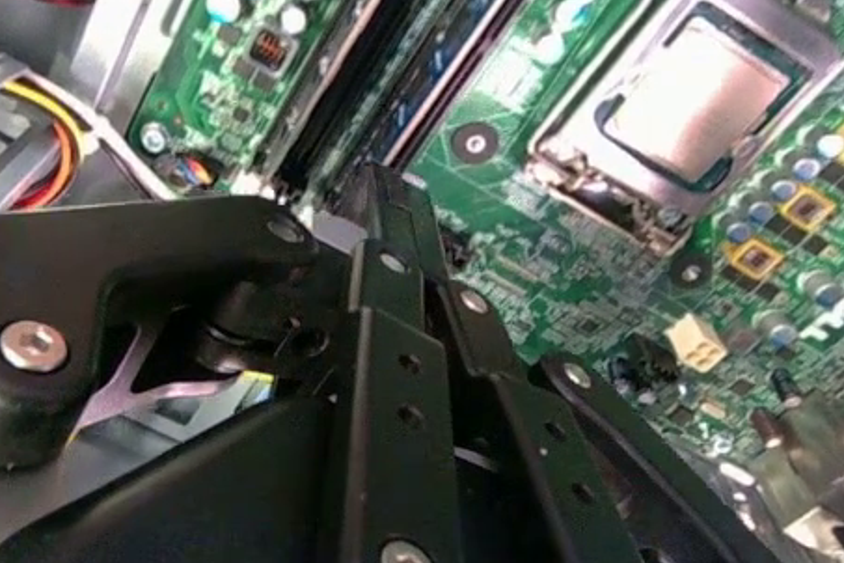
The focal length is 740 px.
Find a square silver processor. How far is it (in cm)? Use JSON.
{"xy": [703, 92], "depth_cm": 17.7}
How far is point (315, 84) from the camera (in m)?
0.172
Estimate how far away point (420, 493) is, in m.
0.074
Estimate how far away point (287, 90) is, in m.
0.186
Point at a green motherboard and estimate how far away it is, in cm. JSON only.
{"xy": [787, 288], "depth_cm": 21.1}
